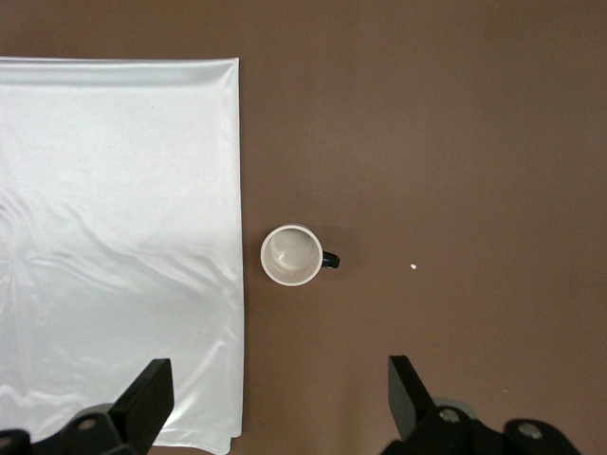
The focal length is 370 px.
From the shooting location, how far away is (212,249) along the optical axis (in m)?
0.648

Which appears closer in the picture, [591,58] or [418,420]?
[418,420]

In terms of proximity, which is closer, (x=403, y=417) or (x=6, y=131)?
(x=403, y=417)

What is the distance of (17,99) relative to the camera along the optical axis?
24.40 inches

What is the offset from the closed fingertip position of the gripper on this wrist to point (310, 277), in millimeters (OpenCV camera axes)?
(18, 14, 402)

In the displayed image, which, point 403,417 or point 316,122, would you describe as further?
point 316,122

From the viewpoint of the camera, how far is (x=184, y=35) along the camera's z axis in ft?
1.998

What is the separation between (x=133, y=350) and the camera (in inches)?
26.35

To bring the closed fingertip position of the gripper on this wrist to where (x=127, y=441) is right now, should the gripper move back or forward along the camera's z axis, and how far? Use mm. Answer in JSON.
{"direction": "back", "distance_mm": 51}

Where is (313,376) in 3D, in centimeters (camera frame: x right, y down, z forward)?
(1.4, 27.3, 67.5)

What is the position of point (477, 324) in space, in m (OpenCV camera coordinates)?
(0.311, 0.173, 0.661)

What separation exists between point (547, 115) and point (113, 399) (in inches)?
36.60

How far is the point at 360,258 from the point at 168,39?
1.627 ft

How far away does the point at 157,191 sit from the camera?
2.091ft

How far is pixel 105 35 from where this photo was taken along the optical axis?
61.0 centimetres

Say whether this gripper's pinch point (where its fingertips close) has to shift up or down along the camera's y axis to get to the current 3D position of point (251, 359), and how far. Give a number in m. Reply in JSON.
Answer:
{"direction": "down", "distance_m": 0.180}

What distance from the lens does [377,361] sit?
671mm

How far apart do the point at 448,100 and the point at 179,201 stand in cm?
49.2

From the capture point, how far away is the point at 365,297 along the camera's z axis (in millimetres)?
658

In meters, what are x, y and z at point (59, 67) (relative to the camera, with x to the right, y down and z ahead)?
(-0.415, -0.272, 0.612)

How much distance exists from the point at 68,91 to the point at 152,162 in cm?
18.3

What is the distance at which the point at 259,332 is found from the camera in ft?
2.185

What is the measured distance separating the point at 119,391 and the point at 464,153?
2.483ft

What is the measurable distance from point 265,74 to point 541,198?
1.713ft

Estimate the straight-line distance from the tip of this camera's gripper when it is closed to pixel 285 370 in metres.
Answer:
0.549
